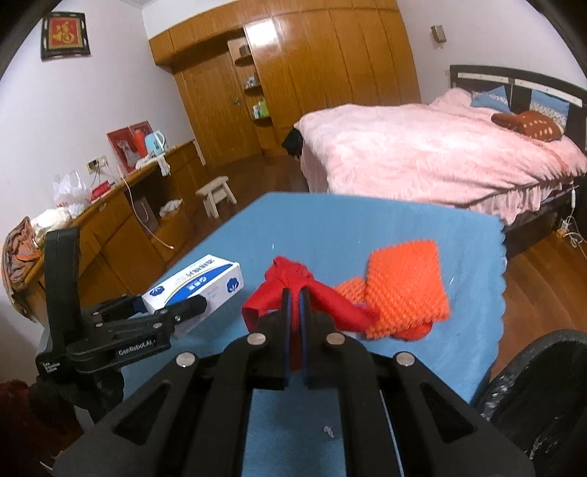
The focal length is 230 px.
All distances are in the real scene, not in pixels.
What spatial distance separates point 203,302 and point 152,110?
303.3cm

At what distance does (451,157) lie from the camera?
1.808ft

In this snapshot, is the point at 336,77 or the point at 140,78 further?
the point at 336,77

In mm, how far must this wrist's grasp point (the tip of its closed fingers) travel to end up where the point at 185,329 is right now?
127

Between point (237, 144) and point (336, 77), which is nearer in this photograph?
point (336, 77)

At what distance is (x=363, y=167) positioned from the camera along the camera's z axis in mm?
596

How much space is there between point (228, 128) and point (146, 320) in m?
3.715

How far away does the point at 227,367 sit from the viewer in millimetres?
65

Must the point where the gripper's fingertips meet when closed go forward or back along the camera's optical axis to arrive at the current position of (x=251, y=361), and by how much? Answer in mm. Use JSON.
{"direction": "back", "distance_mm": 58}

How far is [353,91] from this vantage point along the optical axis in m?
2.531

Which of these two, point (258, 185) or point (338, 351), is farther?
point (258, 185)

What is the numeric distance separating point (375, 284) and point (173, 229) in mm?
1509

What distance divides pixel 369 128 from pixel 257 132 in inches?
100.93

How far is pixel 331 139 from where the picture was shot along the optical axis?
756 millimetres

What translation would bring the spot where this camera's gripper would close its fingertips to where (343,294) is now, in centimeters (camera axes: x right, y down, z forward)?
(6.1, 3.1, 14.7)

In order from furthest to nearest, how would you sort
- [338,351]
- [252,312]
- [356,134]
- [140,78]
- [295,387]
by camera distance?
[140,78]
[356,134]
[295,387]
[252,312]
[338,351]

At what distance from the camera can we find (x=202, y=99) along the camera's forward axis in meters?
2.870

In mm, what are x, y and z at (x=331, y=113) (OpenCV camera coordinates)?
(284, -971, 1505)

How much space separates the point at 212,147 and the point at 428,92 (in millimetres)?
3520

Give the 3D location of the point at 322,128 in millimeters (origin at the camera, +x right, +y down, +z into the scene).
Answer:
(139, -563, 1029)

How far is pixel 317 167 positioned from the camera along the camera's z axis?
1043 millimetres

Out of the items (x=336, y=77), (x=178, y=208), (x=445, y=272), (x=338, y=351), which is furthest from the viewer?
(x=336, y=77)

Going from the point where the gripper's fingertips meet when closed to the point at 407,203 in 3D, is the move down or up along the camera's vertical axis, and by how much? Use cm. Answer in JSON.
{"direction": "up", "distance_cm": 11.6}

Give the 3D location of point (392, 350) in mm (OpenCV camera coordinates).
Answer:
(107, 120, 209)

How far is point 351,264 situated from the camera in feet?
1.099

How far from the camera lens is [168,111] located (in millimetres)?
2431

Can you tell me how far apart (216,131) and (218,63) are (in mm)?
1190
